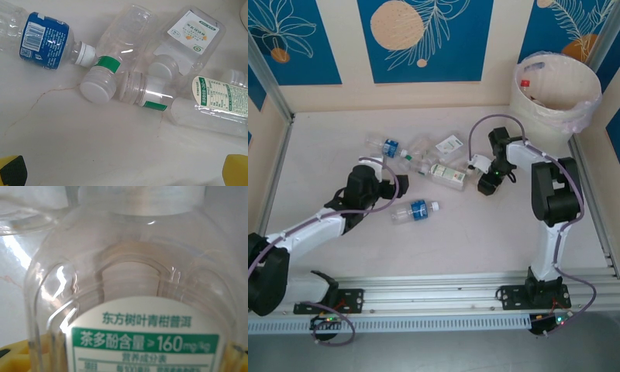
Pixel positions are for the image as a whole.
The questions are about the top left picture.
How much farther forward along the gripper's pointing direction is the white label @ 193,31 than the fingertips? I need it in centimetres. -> 25.0 cm.
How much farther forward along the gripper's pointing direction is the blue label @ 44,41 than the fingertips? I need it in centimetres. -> 15.4 cm.
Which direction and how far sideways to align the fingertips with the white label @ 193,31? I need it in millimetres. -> Right: 111 mm.
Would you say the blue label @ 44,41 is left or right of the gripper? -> Left.
